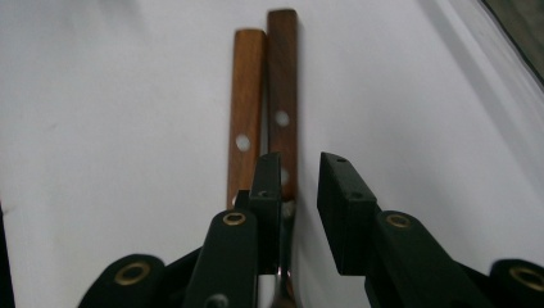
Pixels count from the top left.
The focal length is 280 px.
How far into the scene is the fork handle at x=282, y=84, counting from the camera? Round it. Somewhere near 0.14 m.
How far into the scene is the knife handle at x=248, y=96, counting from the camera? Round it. Approximately 0.13 m.
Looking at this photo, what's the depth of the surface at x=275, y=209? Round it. That's 0.07 m.
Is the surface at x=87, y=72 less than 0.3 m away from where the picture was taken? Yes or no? yes
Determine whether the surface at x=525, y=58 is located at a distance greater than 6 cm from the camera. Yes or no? yes
